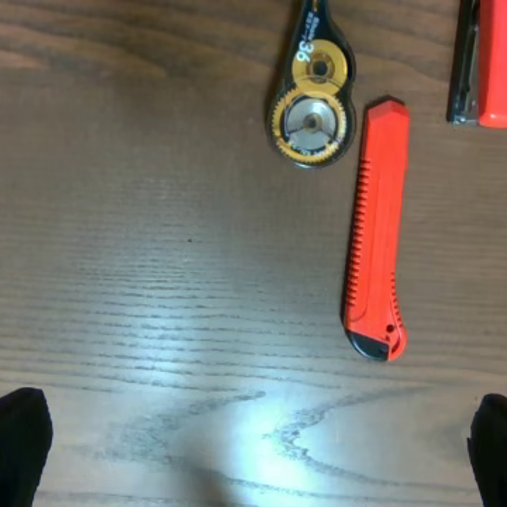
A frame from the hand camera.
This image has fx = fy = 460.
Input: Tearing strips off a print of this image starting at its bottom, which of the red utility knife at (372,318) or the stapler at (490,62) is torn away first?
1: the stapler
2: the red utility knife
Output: 2
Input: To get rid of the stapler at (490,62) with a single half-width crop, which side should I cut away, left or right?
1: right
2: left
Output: 1
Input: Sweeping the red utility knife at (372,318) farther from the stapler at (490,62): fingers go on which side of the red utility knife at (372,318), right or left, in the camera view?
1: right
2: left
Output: 1
